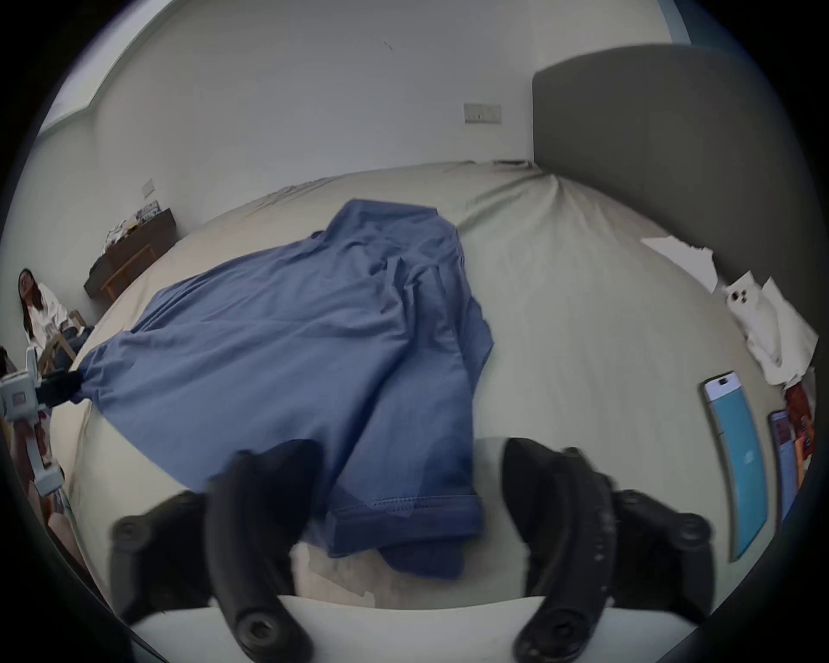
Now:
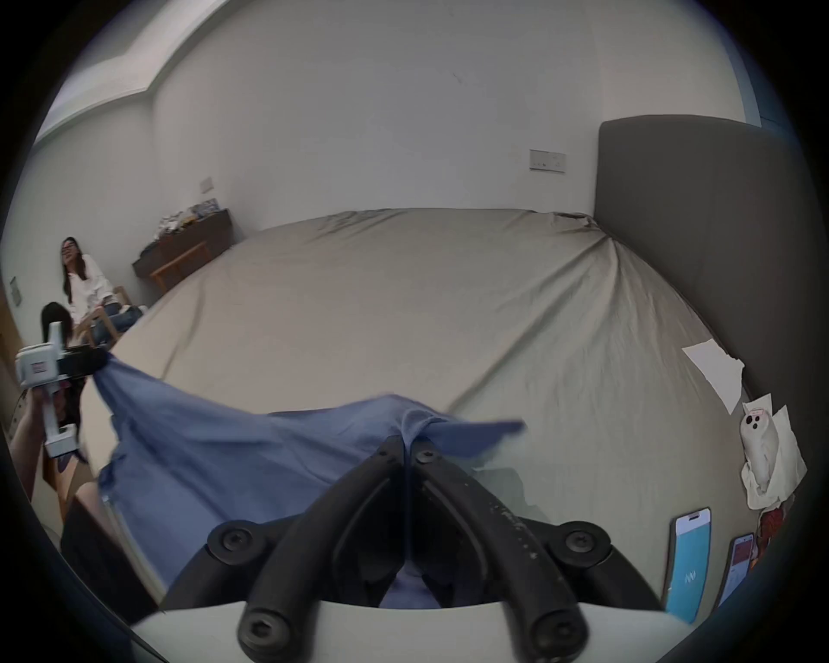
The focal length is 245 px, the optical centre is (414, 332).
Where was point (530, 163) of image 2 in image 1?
[465, 116]
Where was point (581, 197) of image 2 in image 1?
[520, 145]
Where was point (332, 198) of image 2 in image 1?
[270, 176]
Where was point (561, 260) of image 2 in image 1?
[499, 185]
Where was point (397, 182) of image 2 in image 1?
[333, 151]
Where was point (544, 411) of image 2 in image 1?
[490, 279]
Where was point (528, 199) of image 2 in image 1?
[466, 150]
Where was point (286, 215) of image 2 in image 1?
[227, 202]
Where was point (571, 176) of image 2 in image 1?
[508, 125]
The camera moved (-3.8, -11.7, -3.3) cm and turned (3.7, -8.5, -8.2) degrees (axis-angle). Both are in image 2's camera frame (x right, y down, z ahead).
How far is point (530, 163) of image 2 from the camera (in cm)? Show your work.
Match in image 1: (465, 116)
Lens distortion: too large to triangulate
Depth ≈ 86.2 cm
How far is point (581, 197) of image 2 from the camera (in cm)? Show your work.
Match in image 1: (520, 145)
Lens distortion: too large to triangulate
Depth ≈ 88.4 cm
